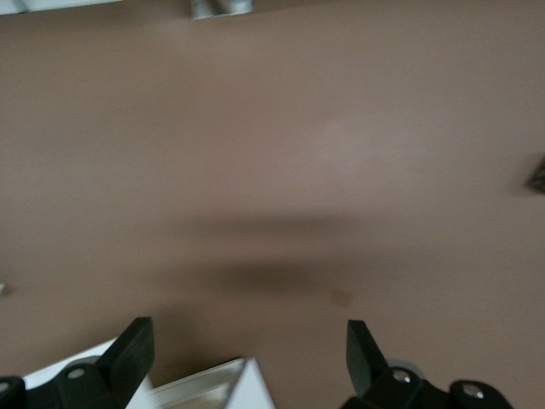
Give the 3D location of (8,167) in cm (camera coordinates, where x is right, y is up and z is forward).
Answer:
(-45.2, 6.5, 55.3)

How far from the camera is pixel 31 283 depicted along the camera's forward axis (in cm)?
56.2

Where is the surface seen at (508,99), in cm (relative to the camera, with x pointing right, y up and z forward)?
(30.6, 13.9, 42.6)

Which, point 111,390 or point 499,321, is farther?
point 499,321

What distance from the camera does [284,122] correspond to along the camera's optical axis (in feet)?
1.56

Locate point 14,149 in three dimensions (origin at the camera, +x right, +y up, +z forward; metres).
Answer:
(-0.437, 0.095, 0.549)

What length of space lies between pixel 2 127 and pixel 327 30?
1.806 feet

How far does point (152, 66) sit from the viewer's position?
50.1 centimetres

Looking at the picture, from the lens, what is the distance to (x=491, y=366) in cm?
45.3

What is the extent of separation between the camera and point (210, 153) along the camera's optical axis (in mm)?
496

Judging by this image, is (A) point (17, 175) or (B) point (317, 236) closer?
(B) point (317, 236)

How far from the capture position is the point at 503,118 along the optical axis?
429 mm

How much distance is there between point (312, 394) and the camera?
1.630 ft

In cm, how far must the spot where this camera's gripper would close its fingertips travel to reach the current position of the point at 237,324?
36.9

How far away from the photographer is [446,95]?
43.8cm

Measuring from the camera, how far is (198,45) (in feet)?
1.60

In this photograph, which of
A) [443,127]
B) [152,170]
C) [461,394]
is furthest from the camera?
[152,170]

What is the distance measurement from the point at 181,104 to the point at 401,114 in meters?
0.32

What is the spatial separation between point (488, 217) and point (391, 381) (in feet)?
1.39

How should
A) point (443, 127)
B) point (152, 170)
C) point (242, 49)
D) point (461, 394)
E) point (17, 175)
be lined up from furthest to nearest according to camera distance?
point (17, 175) > point (152, 170) > point (242, 49) > point (443, 127) > point (461, 394)

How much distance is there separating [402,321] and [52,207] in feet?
1.91

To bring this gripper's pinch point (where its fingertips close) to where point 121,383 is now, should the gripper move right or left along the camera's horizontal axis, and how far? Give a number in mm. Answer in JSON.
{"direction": "left", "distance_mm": 45}

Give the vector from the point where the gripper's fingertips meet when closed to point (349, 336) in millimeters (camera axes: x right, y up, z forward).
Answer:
(43, 4, -24)

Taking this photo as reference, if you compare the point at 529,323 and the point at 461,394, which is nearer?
the point at 461,394

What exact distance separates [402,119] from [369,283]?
0.766 feet

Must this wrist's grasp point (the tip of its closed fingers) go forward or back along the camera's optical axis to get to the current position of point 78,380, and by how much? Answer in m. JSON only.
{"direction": "back", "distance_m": 0.060}

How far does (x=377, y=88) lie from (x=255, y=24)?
0.20 metres
